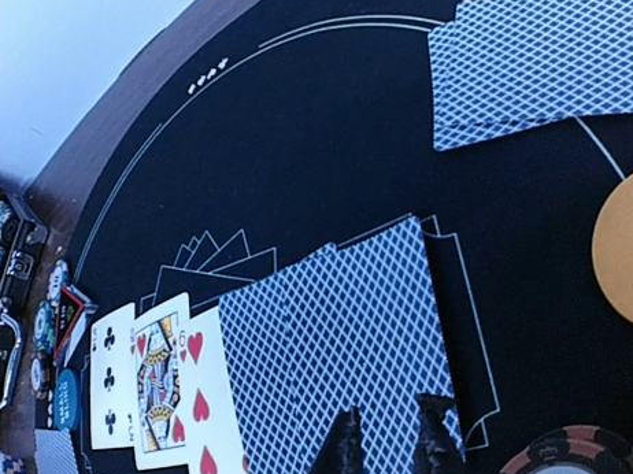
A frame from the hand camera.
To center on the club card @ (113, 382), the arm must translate left.
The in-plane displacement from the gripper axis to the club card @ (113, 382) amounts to 6.3 inches to the left and 4.5 inches down.
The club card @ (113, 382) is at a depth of 8.9 inches.
